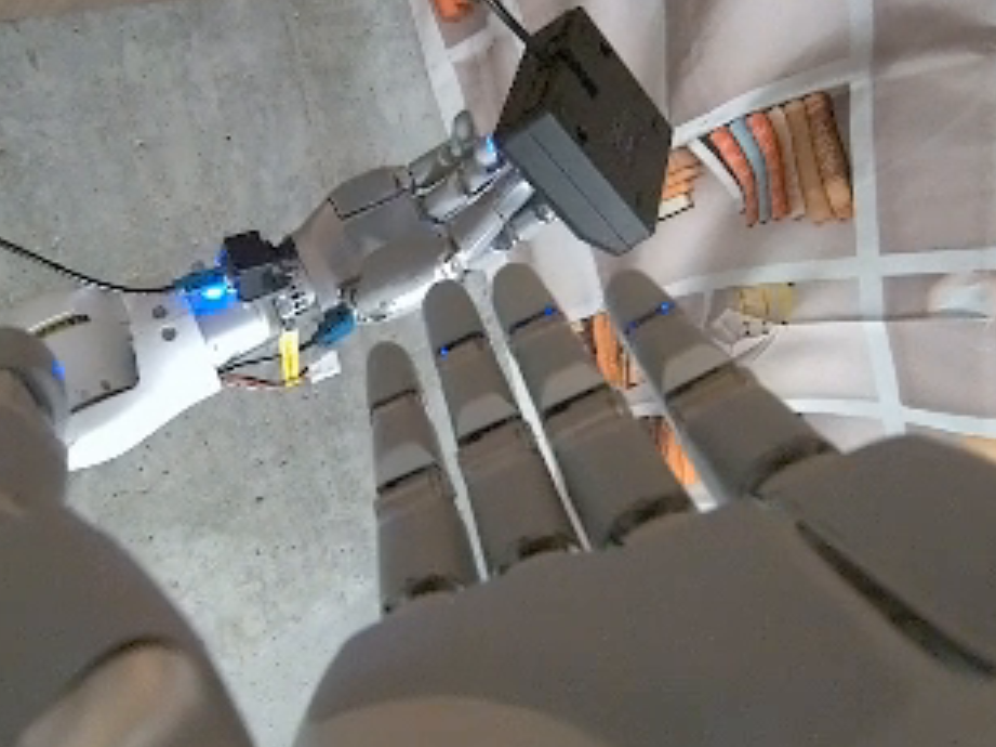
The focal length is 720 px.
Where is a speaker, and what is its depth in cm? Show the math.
Location: (582, 128)
Edge pixels: (523, 53), (651, 228)
Size in pixels = sqrt((651 - 523)**2 + (228 - 53)**2) = 217 px
Real size ~ 10.8 cm
Distance = focal length * real size / size in pixels = 720 * 10.8 / 217 = 35.8 cm
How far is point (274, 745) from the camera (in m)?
1.075
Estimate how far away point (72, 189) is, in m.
0.803
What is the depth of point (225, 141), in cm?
90.2
